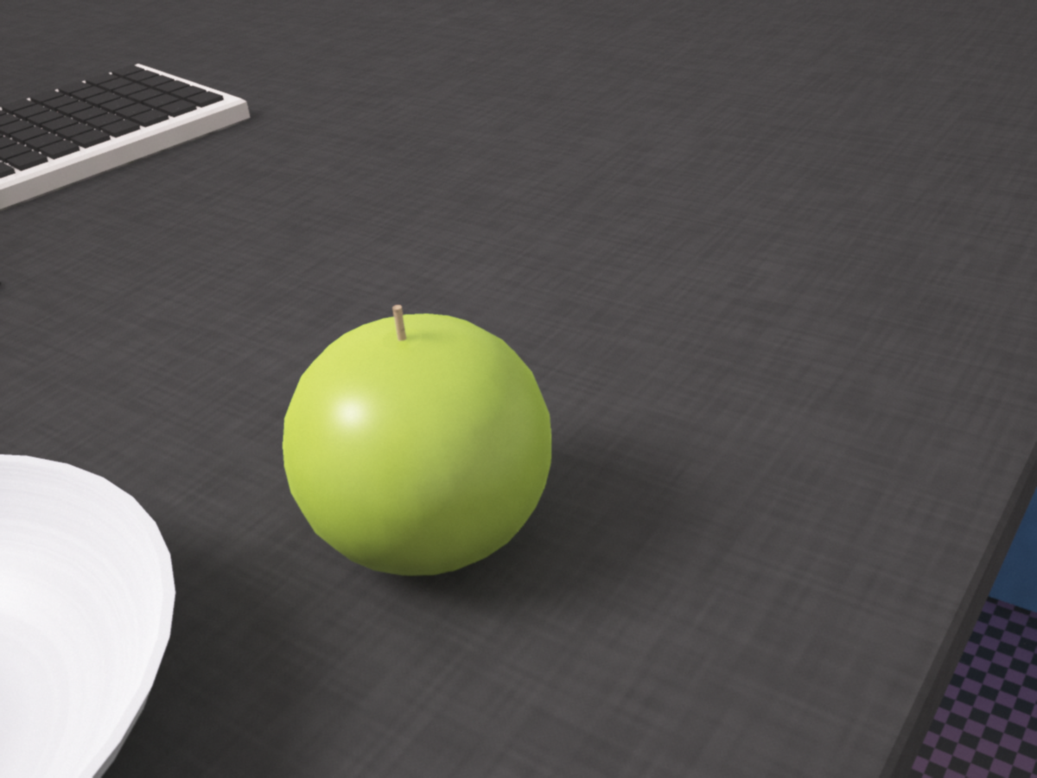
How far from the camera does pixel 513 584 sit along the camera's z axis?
1.079 ft

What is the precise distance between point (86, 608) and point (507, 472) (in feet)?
0.417

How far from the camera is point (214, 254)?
0.530 m

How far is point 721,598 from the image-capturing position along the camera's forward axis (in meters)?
0.318

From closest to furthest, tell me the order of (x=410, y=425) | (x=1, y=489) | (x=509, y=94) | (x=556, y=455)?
(x=410, y=425)
(x=1, y=489)
(x=556, y=455)
(x=509, y=94)

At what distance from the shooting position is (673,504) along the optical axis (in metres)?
0.353

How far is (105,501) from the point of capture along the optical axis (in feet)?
1.054

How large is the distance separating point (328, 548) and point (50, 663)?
0.085 meters

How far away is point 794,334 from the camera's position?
1.413 ft

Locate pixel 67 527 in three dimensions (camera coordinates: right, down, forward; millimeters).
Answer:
(-134, 41, 329)

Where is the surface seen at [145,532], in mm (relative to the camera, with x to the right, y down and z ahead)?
(-103, 39, 305)

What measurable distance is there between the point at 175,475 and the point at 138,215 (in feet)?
0.777

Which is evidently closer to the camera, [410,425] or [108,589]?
[410,425]

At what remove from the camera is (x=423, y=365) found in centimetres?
30.0

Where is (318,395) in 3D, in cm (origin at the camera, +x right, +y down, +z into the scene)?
(-5.5, 0.2, 30.4)

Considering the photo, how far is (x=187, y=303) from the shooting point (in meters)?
0.491

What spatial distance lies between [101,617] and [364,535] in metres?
0.079

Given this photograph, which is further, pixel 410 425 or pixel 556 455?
pixel 556 455

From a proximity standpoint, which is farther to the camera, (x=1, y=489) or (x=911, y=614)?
(x=1, y=489)

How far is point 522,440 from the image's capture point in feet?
1.001

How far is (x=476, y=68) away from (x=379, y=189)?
19.2cm

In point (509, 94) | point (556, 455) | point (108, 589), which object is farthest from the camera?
point (509, 94)
